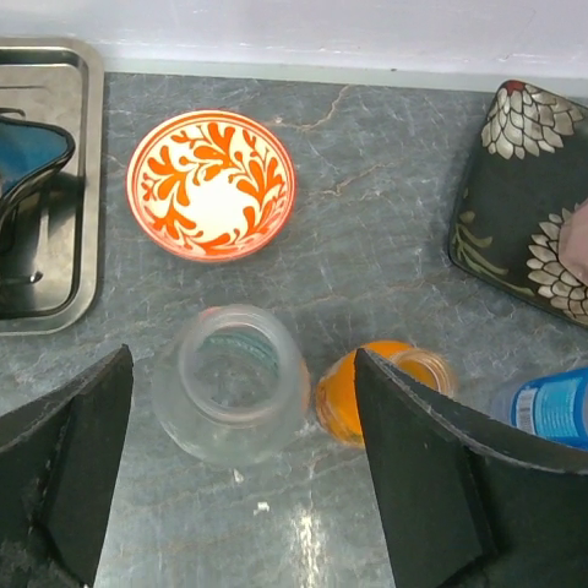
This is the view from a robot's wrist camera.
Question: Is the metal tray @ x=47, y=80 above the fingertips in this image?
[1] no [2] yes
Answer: [2] yes

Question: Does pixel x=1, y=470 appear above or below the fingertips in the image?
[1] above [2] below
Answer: [2] below

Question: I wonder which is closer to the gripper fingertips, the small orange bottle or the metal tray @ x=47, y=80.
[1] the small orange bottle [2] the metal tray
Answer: [1] the small orange bottle

